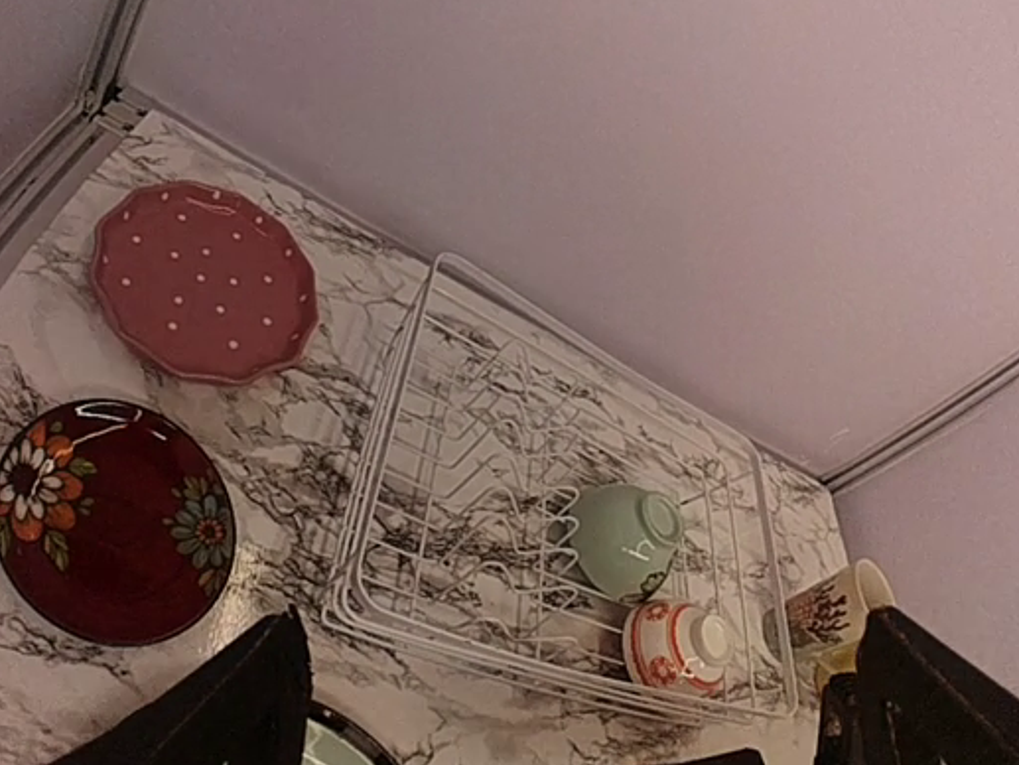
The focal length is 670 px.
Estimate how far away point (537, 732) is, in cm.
44.2
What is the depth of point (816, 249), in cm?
73.2
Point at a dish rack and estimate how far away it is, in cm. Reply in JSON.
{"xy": [503, 413], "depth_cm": 64.1}
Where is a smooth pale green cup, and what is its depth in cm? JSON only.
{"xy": [629, 527], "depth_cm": 55.3}
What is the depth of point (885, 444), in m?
1.01
